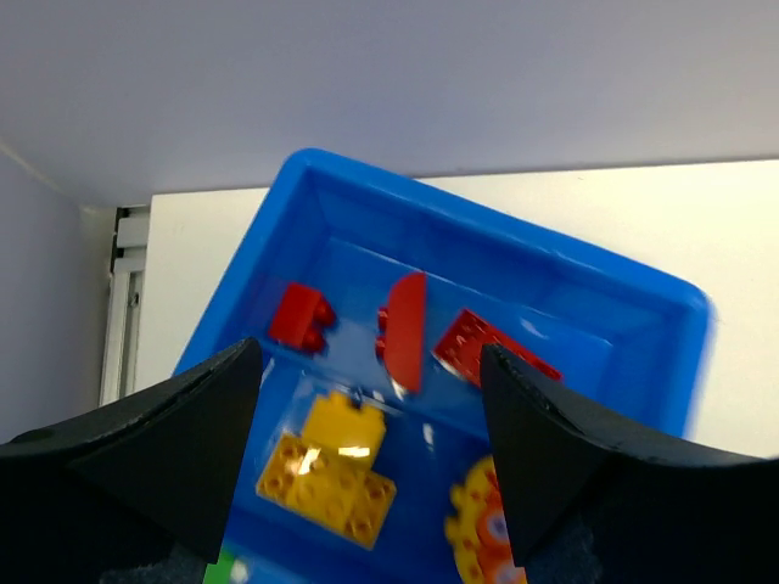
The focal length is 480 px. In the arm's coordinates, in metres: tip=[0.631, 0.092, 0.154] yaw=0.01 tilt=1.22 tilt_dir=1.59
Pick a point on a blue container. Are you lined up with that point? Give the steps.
Blue container: at (342, 225)
Where the gripper would land if lowered vertically: (386, 399)
Error right in the image ≈ -0.024 m
Error up in the image ≈ 0.092 m
Image right, in the arm's axes = (cos(yaw), sin(yaw)) = (cos(0.01), sin(0.01)) = (1.000, 0.010)
Image up, in the arm's axes = (-sin(yaw), cos(yaw)) = (-0.010, 1.000)
Move = error right × image right + error up × image up = -0.024 × (1.000, 0.010) + 0.092 × (-0.010, 1.000) = (-0.025, 0.092) m
Goal = tip + move = (0.631, 0.092) + (-0.025, 0.092) = (0.606, 0.184) m
Length of the move = √((-0.025)² + 0.092²) = 0.095 m
Lined up (within 0.02 m)? 0.095 ≥ 0.02, so no
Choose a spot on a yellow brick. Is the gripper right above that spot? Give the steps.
Yellow brick: at (349, 431)
Where the gripper would land if lowered vertically: (386, 399)
Error right in the image ≈ -0.012 m
Error up in the image ≈ -0.021 m
Image right, in the arm's axes = (cos(yaw), sin(yaw)) = (cos(0.01), sin(0.01)) = (1.000, 0.010)
Image up, in the arm's axes = (-sin(yaw), cos(yaw)) = (-0.010, 1.000)
Move = error right × image right + error up × image up = -0.012 × (1.000, 0.010) + (-0.021) × (-0.010, 1.000) = (-0.012, -0.021) m
Goal = tip + move = (0.631, 0.092) + (-0.012, -0.021) = (0.619, 0.071) m
Length of the move = √((-0.012)² + (-0.021)²) = 0.024 m
Lined up (within 0.02 m)? 0.024 ≥ 0.02, so no
